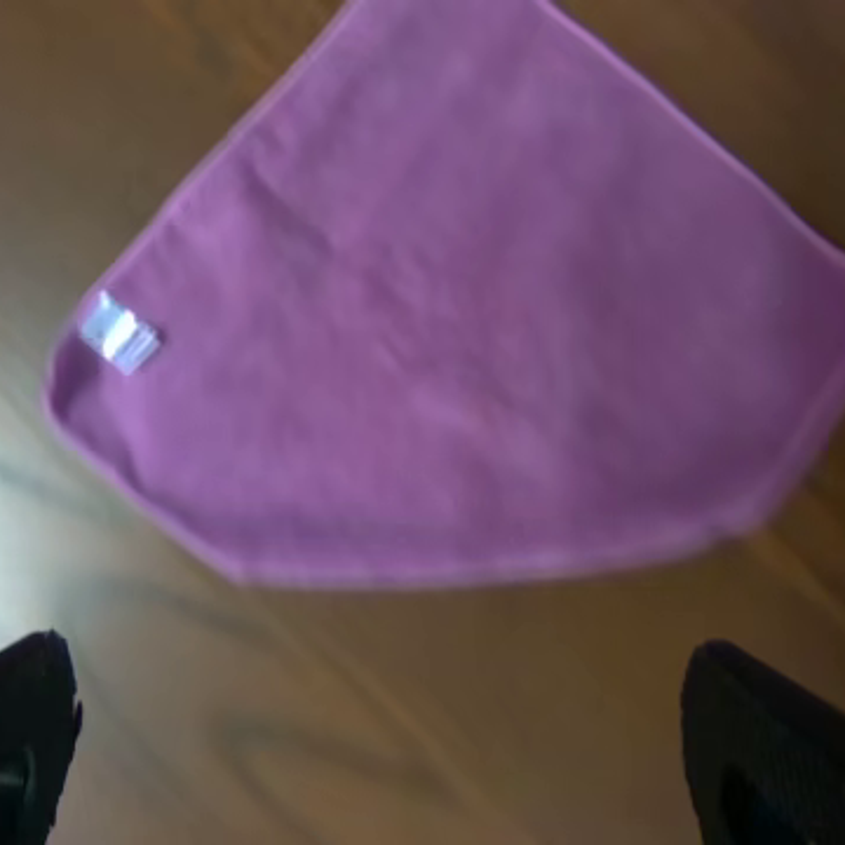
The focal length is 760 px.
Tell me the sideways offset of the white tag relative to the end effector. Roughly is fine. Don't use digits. One hundred twelve millimetres to the left
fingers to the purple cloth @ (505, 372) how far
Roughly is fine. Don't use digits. Two hundred seventy-three millimetres
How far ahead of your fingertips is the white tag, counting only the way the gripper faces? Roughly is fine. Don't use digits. Two hundred forty-nine millimetres
